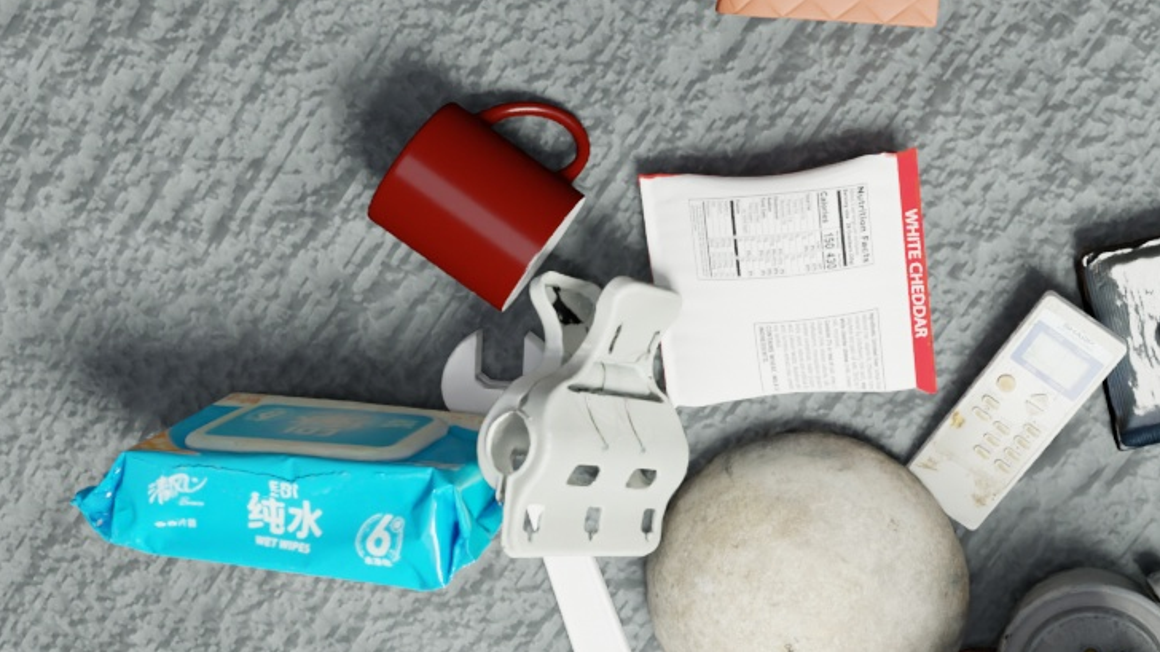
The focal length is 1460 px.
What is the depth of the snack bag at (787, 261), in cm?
76.2
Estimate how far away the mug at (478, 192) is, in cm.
74.7
